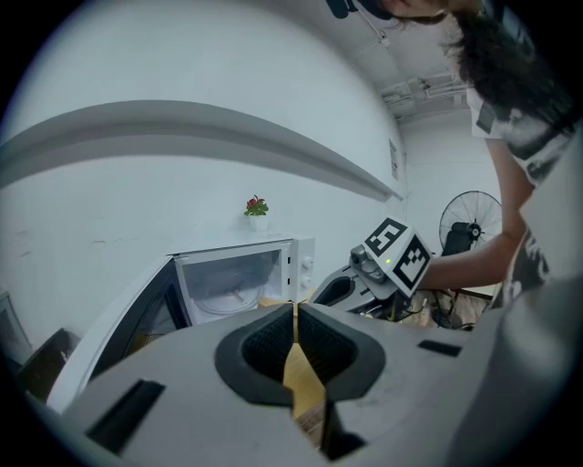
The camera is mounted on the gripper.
Based on this photo, what's the distance between the surface at <378, 216> and the surface at <322, 137> (m)? Just the number.
1.378
I want to know how far the surface at <274, 166> is from the surface at <388, 160>. [m] Just the number.
1.627
Give the 3D distance separating the surface at <383, 230> and the surface at <327, 333>. [m] Just the number.
0.160
Which is the closer of the two, the surface at <326, 109> or the surface at <388, 160>?
surface at <326, 109>
Is the separation between the surface at <322, 137> and the camera under 0.36 m? (Y/N)
N.
Need the closer of the surface at <378, 216> and the surface at <327, 333> to the camera.
surface at <327, 333>
What is the depth value of the surface at <383, 230> (m)? Just the number.
0.171
